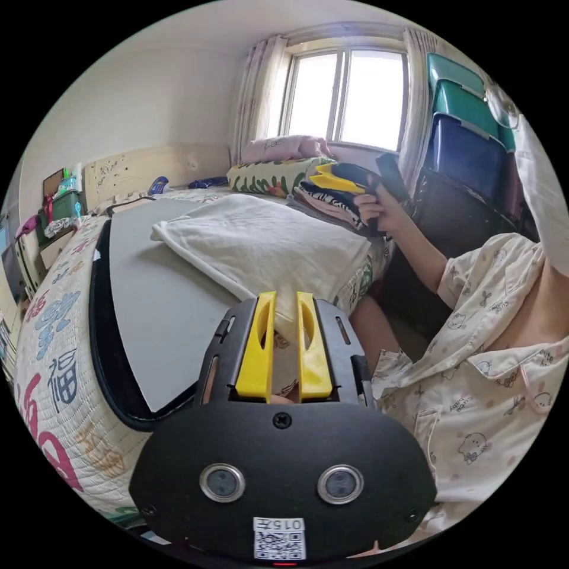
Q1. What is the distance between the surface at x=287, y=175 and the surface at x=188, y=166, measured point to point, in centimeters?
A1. The distance is about 194.7 centimeters.

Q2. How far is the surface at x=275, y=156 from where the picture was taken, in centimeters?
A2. Depth: 118.6 centimeters.

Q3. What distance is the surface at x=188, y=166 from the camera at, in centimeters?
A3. I'd say 179.7 centimeters.

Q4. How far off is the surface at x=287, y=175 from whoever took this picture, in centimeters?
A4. Somewhere near 105.5 centimeters.

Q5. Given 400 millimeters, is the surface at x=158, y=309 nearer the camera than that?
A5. Yep

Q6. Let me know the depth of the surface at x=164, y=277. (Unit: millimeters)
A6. Estimated at 235 millimeters.

